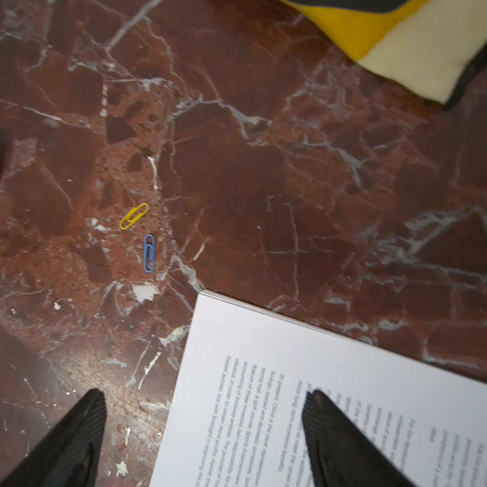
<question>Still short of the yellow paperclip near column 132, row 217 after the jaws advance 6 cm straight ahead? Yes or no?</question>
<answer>yes</answer>
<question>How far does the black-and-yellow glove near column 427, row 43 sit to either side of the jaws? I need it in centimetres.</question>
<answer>I'd say 15.1 cm right.</answer>
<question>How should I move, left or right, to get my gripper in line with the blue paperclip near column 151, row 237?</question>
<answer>Easy: left.</answer>
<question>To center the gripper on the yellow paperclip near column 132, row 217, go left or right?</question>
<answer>Easy: left.</answer>
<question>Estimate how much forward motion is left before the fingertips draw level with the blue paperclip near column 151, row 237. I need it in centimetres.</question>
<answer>That'd be 13.7 cm.</answer>
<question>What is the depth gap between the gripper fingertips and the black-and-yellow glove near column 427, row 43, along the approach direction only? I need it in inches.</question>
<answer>6.4 in from the fingertips.</answer>
